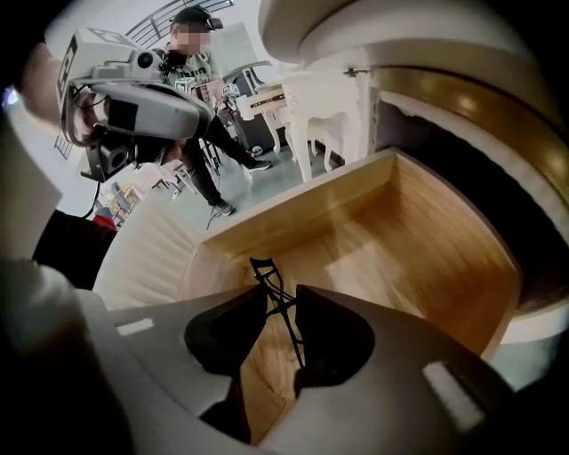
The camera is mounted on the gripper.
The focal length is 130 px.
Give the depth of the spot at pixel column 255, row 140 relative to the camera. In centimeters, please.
approximately 148.7 cm

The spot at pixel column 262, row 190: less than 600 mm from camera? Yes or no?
no

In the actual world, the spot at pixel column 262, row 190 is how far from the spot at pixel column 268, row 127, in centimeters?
approximately 90.8 cm

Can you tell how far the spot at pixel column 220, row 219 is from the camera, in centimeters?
approximately 110.0 cm

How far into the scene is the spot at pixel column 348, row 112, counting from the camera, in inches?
approximately 21.7 in

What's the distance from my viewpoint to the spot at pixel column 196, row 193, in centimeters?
approximately 150.8 cm

